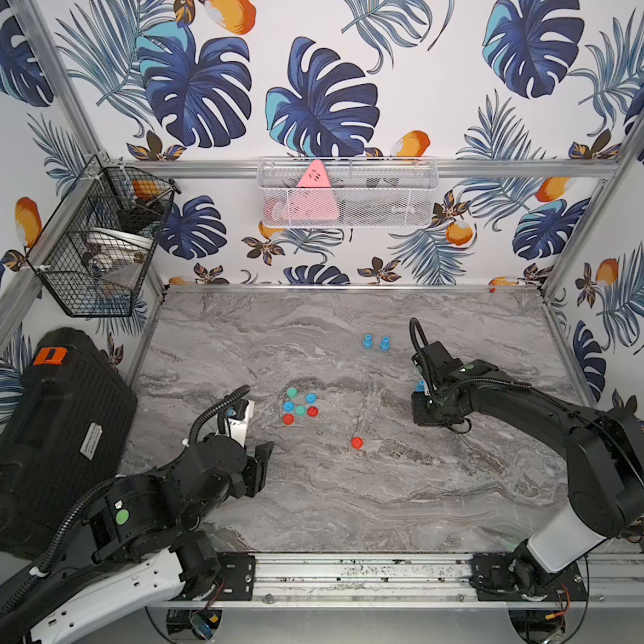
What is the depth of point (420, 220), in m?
0.936
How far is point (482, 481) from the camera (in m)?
0.879
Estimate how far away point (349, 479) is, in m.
0.881
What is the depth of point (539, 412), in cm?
53.9
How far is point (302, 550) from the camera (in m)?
0.795
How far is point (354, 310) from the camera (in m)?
1.195
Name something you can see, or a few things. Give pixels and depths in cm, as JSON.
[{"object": "aluminium base rail", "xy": [283, 579], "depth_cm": 77.3}, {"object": "black plastic tool case", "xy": [69, 433], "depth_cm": 72.6}, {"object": "black wire basket", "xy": [95, 259], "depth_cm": 84.7}]
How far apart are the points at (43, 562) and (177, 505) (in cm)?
14.6
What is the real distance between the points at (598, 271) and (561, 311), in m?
0.199
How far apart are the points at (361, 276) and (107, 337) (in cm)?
72.0
